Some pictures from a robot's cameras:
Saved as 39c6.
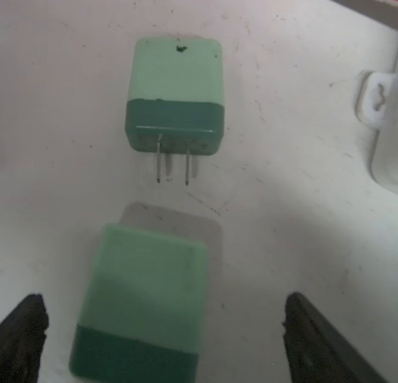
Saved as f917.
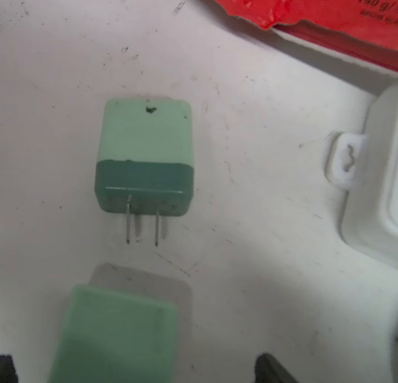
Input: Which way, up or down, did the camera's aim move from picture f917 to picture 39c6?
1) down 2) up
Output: 1
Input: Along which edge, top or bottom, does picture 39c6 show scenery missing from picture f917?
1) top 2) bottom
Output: 2
